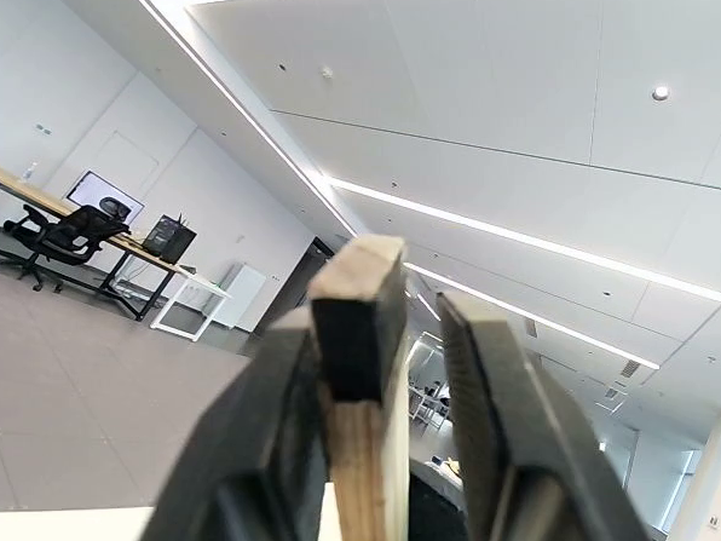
<question>Quick one: depth of the leg at (x=359, y=465) (metres)? Tell me briefly.</question>
<answer>The leg at (x=359, y=465) has a depth from the camera of 0.08 m.</answer>
<question>Quick one: depth of the surface at (x=615, y=63) (metres)? Tell me briefly.</question>
<answer>The surface at (x=615, y=63) has a depth from the camera of 1.77 m.</answer>
<question>Quick one: depth of the surface at (x=330, y=341) (metres)? Tell me briefly.</question>
<answer>The surface at (x=330, y=341) has a depth from the camera of 0.07 m.</answer>
<question>Quick one: depth of the surface at (x=373, y=482) (metres)? Tell me briefly.</question>
<answer>The surface at (x=373, y=482) has a depth from the camera of 0.08 m.</answer>
<question>Quick one: depth of the surface at (x=651, y=190) (metres)? Tell me briefly.</question>
<answer>The surface at (x=651, y=190) has a depth from the camera of 2.21 m.</answer>
<question>Quick one: depth of the surface at (x=449, y=58) (metres)? Tell me briefly.</question>
<answer>The surface at (x=449, y=58) has a depth from the camera of 2.18 m.</answer>
<question>What's the distance from my viewpoint to the surface at (x=681, y=57) (metres)? Tell me briefly.</question>
<answer>Seen from the camera, the surface at (x=681, y=57) lies at a depth of 1.61 m.</answer>
<question>How far off is the leg at (x=359, y=465) from the surface at (x=438, y=88) (metres)? Tell me briefly.</question>
<answer>Taking depth into account, the surface at (x=438, y=88) and the leg at (x=359, y=465) are 2.63 m apart.</answer>
